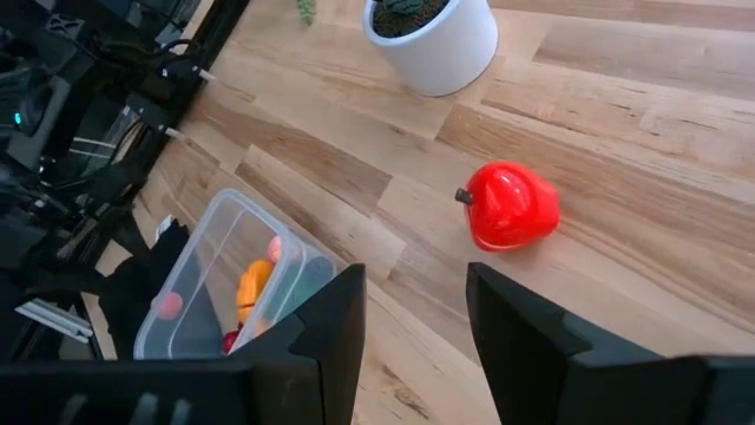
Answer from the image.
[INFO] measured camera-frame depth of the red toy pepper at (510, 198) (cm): 23.2
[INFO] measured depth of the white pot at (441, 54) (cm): 29.9
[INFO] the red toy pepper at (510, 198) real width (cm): 5.8
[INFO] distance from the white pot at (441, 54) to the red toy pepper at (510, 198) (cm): 13.8
